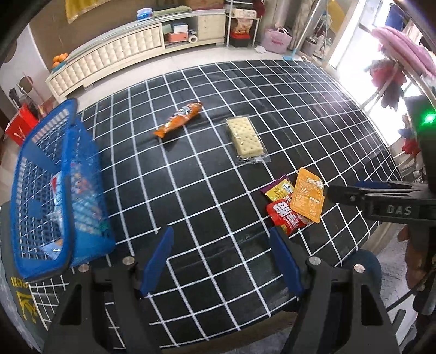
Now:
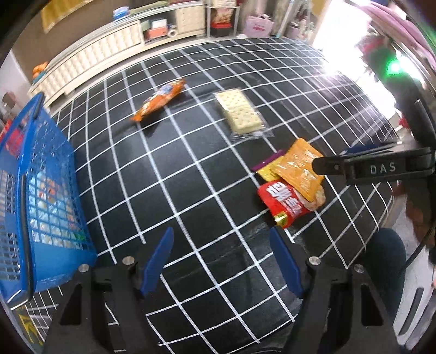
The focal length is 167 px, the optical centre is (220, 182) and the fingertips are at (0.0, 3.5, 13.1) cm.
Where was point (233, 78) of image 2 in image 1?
[244, 103]
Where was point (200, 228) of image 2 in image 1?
[202, 230]
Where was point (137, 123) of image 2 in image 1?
[159, 138]
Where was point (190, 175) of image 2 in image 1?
[200, 188]
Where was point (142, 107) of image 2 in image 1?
[165, 125]
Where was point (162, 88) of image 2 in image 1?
[182, 109]
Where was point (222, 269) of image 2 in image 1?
[218, 263]
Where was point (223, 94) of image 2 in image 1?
[233, 121]
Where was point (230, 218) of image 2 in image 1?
[227, 225]
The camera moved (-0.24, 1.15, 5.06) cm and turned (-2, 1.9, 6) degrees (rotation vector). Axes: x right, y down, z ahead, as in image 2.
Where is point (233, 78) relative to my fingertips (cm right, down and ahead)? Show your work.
Same point in image 1: (244, 103)
Lens distortion: too large to triangulate
Depth by eye: about 25.6 cm
Right of the camera: about 2.3 cm
Down from the camera: about -18.7 cm
From the fingertips = (right, down, depth) - fingertips = (2.3, -18.7, 25.6) - (0.0, 3.5, 13.1) = (2.3, -22.2, 12.5) cm
If I closed now, would that point be between the fingertips? no
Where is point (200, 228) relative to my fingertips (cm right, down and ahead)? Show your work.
Same point in image 1: (202, 230)
Lens distortion: small
Without the rotation = (202, 230) rotated by (2, -1.9, -6) degrees = (201, 226)
Disparity in y = 226 - 228 = -2 px, too small to triangulate
Depth by eye: about 16.8 cm
Right of the camera = (x - centre x) * depth / focal length = (200 - 220) * 16.8 / 167 = -2.0 cm
Down from the camera = (y - centre y) * depth / focal length = (228 - 182) * 16.8 / 167 = 4.6 cm
From the fingertips = (right, down, depth) - fingertips = (-2.0, 4.6, 16.8) - (0.0, 3.5, 13.1) = (-2.0, 1.1, 3.7) cm
If I closed now, would that point be between the fingertips? no
